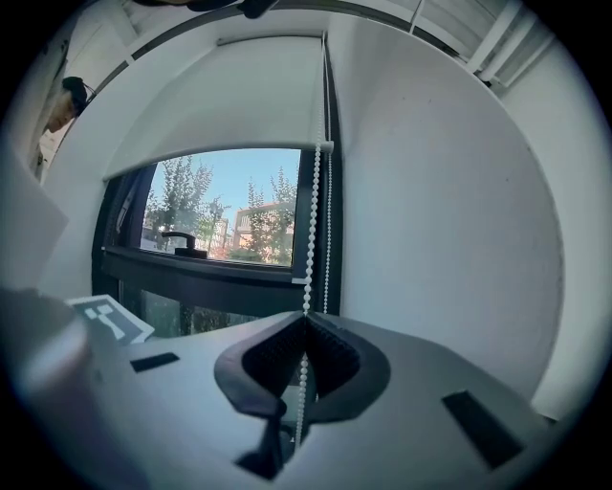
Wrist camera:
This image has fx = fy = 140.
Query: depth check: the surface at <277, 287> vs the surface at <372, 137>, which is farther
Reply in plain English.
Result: Of the surface at <277, 287> and the surface at <372, 137>, the camera is farther from the surface at <277, 287>.
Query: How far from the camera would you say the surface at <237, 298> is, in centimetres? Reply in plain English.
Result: The range from the camera to the surface at <237, 298> is 26 centimeters.
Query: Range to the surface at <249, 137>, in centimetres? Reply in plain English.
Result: Measured from the camera, the surface at <249, 137> is 22 centimeters away.
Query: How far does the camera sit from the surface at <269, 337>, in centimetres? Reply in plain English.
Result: Looking through the camera, the surface at <269, 337> is about 7 centimeters away.
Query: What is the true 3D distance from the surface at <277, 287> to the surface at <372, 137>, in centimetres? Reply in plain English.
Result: Measured in 3D, the distance from the surface at <277, 287> to the surface at <372, 137> is 27 centimeters.
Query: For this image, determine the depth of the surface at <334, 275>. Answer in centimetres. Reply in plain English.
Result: The distance between the lens and the surface at <334, 275> is 22 centimeters.
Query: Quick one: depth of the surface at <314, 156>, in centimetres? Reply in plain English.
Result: The surface at <314, 156> lies at roughly 29 centimeters from the camera.
